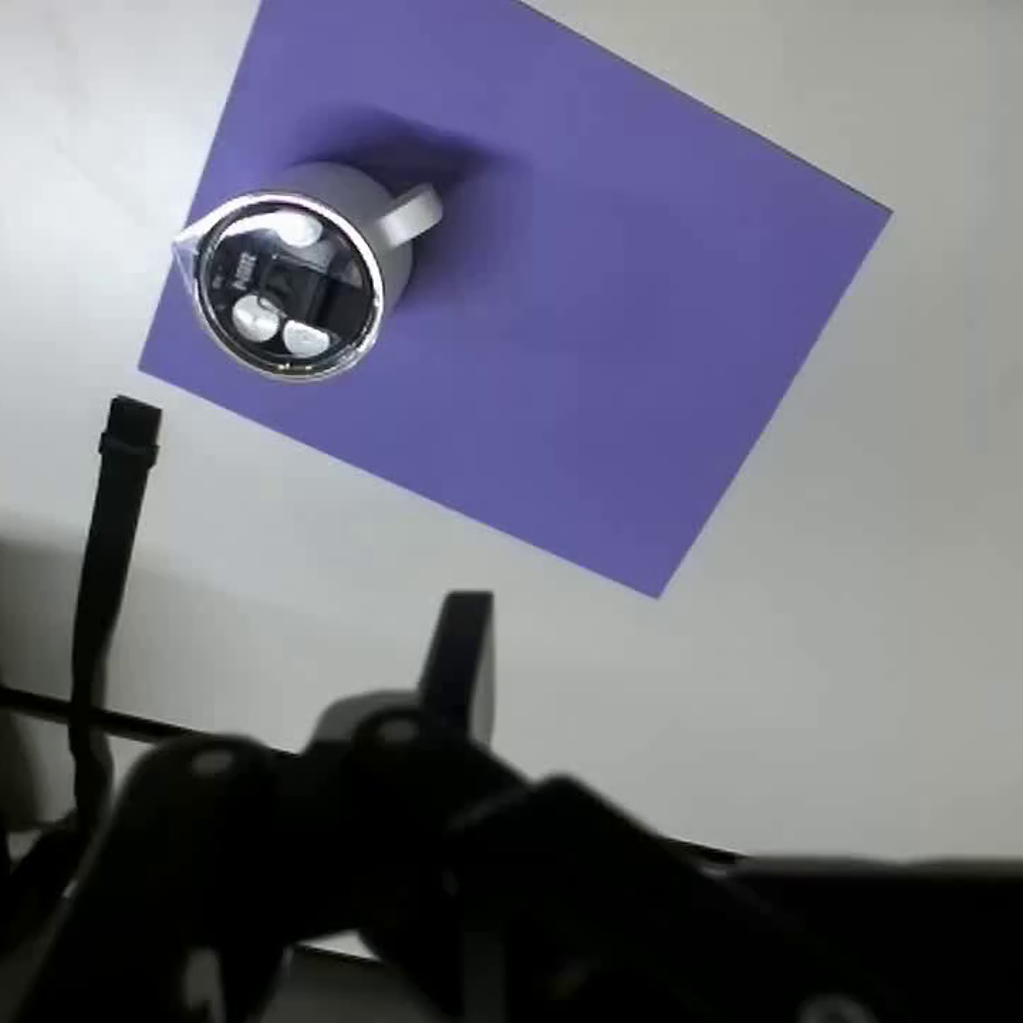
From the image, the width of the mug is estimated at 8.5cm.
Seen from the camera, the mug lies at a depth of 46.3cm.
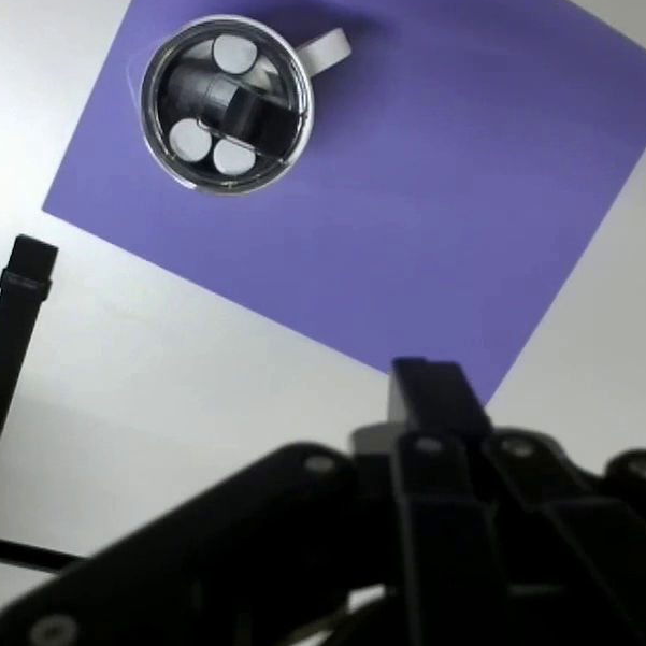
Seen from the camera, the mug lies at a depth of 38.8cm.
